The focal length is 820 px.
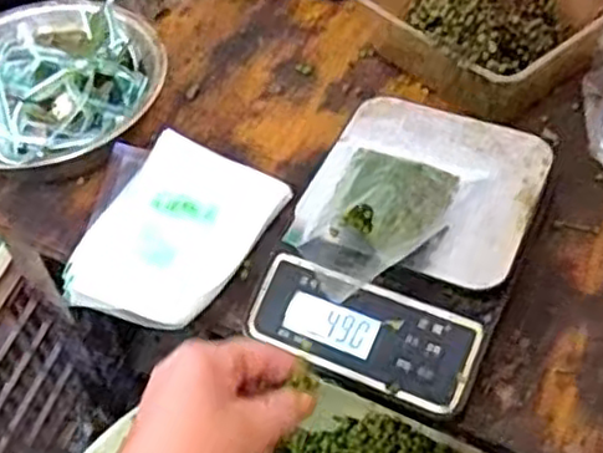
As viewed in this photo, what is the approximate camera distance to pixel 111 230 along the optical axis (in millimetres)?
594

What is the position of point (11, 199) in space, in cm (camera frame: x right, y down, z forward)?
(-22.9, -2.1, 64.3)

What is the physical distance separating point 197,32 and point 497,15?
0.905 ft

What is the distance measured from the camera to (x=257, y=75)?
2.336 ft

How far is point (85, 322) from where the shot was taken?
31.75 inches

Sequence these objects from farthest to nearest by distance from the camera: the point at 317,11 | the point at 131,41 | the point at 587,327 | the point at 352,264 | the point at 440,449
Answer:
1. the point at 317,11
2. the point at 131,41
3. the point at 440,449
4. the point at 587,327
5. the point at 352,264

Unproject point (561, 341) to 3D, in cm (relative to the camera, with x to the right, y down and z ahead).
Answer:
(16.8, 7.4, 52.7)

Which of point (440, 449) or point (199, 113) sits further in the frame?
point (199, 113)

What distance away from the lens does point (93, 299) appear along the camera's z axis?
55.3 centimetres

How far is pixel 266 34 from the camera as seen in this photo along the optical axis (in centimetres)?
74.7

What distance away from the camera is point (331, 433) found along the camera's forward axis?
632 mm

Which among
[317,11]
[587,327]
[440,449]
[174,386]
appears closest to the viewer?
[174,386]

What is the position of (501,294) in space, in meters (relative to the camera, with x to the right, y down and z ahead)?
(0.123, 0.042, 0.502)

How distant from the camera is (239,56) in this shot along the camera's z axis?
0.730 meters

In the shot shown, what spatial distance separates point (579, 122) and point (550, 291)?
159mm

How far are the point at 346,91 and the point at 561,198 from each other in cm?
20.1

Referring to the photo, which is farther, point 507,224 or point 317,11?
point 317,11

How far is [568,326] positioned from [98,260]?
32.4 centimetres

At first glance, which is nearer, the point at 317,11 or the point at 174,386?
the point at 174,386

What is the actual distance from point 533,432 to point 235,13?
18.60 inches

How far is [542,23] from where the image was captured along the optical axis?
64.3cm

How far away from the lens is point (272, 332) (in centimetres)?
53.5

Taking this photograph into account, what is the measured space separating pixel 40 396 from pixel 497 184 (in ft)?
1.954
